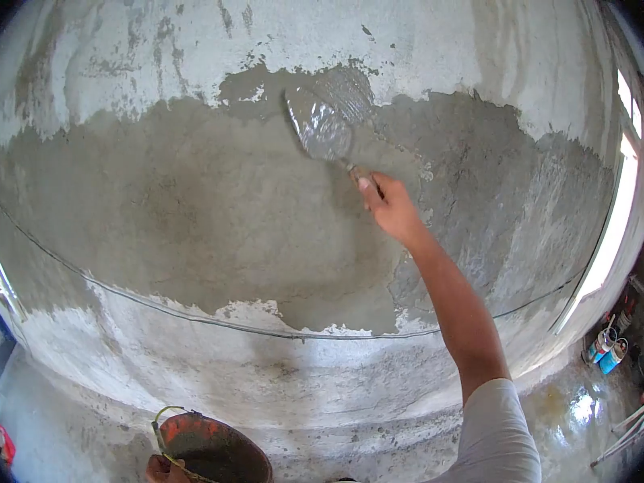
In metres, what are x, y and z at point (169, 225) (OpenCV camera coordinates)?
(-0.368, -0.039, 0.519)

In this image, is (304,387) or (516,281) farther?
(304,387)

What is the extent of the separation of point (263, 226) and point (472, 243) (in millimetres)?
562

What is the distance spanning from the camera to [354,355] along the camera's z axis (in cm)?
78.4

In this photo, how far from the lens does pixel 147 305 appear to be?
624 mm

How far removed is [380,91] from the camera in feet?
1.357

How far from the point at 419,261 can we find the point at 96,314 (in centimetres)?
109.2

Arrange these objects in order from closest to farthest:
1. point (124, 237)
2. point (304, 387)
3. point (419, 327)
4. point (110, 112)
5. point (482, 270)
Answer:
point (110, 112), point (124, 237), point (482, 270), point (419, 327), point (304, 387)

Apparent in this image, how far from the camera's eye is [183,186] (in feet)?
1.560

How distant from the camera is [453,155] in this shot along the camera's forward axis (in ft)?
1.577

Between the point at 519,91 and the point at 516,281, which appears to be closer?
the point at 519,91

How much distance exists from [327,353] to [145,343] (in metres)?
0.686

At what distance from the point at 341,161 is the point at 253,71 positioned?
25.2 centimetres

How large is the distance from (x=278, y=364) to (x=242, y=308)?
29.0cm

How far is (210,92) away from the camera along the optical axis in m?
0.385

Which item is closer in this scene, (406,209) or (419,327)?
(406,209)

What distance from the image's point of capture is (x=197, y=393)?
2.930 feet

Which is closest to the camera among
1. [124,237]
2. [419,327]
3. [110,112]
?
[110,112]

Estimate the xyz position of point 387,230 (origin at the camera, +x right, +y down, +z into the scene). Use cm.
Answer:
(10.5, -1.8, 38.6)

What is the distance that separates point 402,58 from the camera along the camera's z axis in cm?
37.7

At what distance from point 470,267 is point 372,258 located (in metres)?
0.332

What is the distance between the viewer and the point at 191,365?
777 mm

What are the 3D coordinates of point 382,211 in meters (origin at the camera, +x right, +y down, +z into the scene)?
(0.096, -0.047, 0.383)
